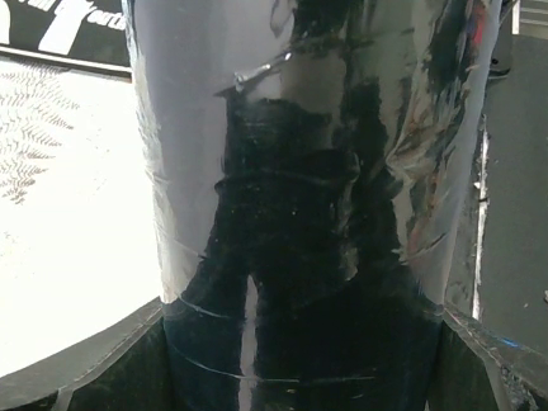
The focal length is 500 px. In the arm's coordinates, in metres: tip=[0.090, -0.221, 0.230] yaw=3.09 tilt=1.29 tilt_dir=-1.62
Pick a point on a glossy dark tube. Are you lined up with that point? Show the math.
Glossy dark tube: at (312, 64)
Where the gripper would land if lowered straight down: (305, 300)
Error right in the image ~ 0.002 m
Error up in the image ~ 0.007 m
Image right, in the arm's axes = (cos(yaw), sin(yaw)) = (cos(3.09), sin(3.09)) = (-0.999, 0.052)
Image up, in the arm's axes = (-sin(yaw), cos(yaw)) = (-0.052, -0.999)
Move = error right * image right + error up * image up = 0.002 * (-0.999, 0.052) + 0.007 * (-0.052, -0.999) = (-0.002, -0.007) m
Goal = tip + move = (0.090, -0.221) + (-0.002, -0.007) = (0.088, -0.228) m
Length of the move = sqrt((-0.002)**2 + (-0.007)**2) = 0.007 m
Lined up (within 0.02 m)? 0.007 < 0.02, so yes
